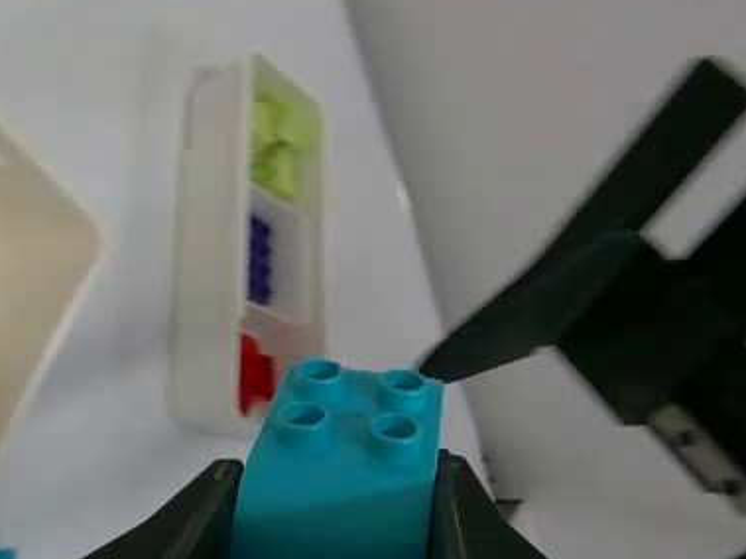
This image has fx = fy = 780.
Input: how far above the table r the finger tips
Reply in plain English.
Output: The tool tip's height over the table is 26.9 centimeters.
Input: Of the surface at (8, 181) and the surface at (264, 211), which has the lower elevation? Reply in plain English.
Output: The one that's lower is the surface at (264, 211).
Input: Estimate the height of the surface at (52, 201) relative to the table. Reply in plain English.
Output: Relative to the table, the height of the surface at (52, 201) is 8.1 centimeters.
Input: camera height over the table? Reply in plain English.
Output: The camera is 35.7 centimeters above the table.
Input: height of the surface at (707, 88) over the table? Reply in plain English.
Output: The surface at (707, 88) is 34.1 centimeters above the table.
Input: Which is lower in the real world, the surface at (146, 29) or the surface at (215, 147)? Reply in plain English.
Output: Of the surface at (146, 29) and the surface at (215, 147), the surface at (146, 29) is lower.
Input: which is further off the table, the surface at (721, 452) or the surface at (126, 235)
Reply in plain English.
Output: Of the surface at (721, 452) and the surface at (126, 235), the surface at (721, 452) is higher.
